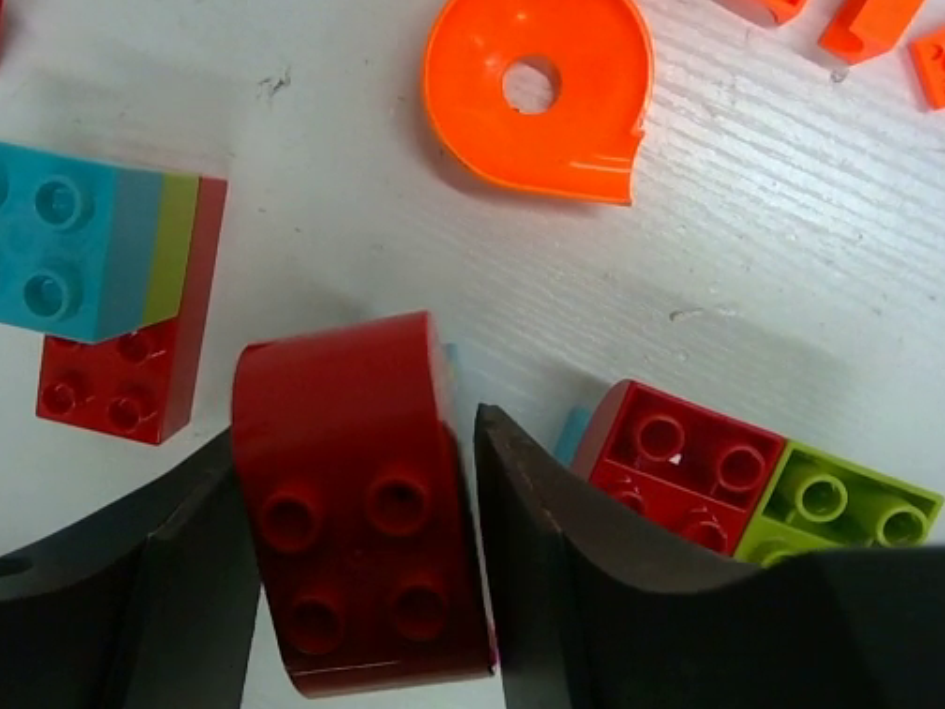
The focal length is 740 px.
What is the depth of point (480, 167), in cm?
15.7
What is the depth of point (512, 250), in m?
0.177
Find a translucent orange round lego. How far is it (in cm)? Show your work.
Position in the image: (540, 4)
Edges: (427, 53), (646, 92)
Size in pixels = sqrt((646 - 427)**2 + (92 - 53)**2) = 222 px
Physical size ~ 4.6 cm
Depth = focal length * physical size / size in pixels = 740 * 4.6 / 222 = 15.3 cm
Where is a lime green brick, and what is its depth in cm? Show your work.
Position in the image: (179, 201)
Edges: (161, 320), (182, 175)
Size in pixels = sqrt((182 - 161)**2 + (320 - 175)**2) = 147 px
Physical size ~ 3.1 cm
Depth = focal length * physical size / size in pixels = 740 * 3.1 / 147 = 15.6 cm
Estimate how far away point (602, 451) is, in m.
0.144
